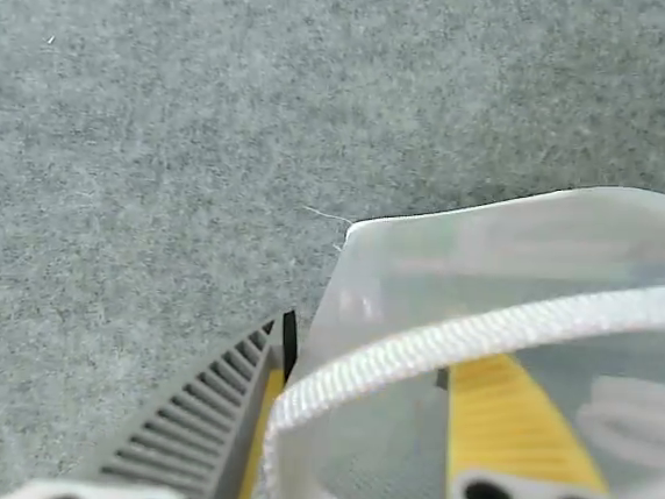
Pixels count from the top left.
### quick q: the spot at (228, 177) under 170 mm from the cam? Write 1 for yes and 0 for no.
0

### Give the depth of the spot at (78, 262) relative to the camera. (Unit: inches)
about 10.6 in

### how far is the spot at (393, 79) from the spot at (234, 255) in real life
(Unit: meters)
about 0.126 m

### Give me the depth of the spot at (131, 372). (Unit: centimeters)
about 27.2 cm

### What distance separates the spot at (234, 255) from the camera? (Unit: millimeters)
about 277 mm

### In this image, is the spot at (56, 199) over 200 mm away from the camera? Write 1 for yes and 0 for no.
1

